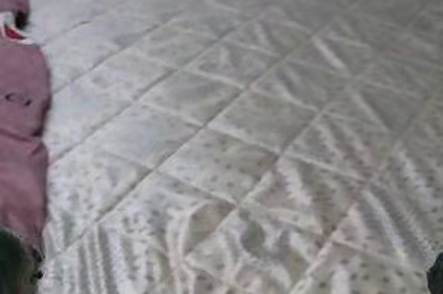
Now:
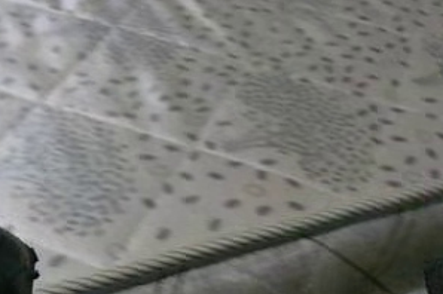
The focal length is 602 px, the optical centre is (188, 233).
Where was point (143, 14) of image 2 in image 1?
out of view
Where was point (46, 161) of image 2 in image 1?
out of view
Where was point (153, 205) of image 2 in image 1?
out of view
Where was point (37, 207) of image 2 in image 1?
out of view
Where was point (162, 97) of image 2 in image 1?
out of view
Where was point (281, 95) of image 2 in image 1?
out of view
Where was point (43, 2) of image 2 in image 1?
out of view
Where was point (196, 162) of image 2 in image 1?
out of view
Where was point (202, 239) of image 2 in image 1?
out of view
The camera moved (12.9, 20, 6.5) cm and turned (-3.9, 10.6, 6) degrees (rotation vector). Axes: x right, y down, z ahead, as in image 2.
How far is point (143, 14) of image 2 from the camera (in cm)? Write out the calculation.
Same point in image 1: out of view, so can't triangulate
Depth ≈ 44.8 cm
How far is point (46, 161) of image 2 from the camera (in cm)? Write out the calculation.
Same point in image 1: out of view, so can't triangulate
Depth ≈ 33.2 cm
